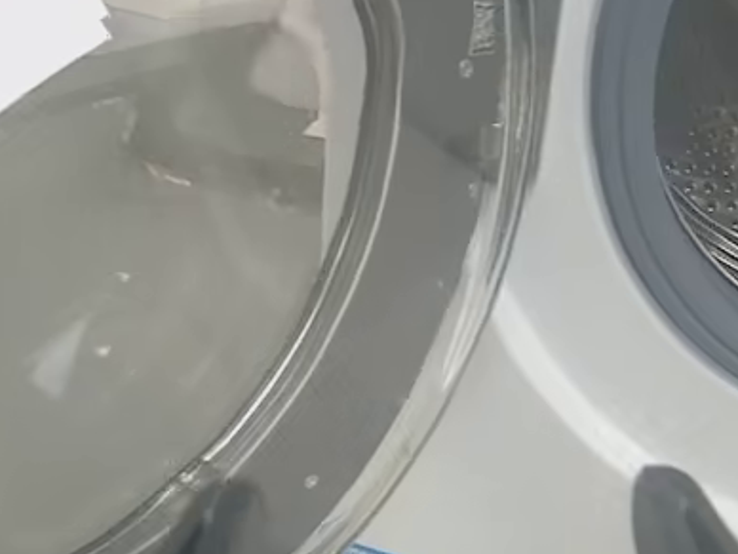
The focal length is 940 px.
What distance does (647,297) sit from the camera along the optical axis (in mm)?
461

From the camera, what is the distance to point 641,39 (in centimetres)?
40.5

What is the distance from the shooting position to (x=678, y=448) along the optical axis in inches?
19.25

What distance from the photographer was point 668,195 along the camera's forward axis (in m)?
0.434

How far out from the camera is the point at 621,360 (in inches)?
18.88
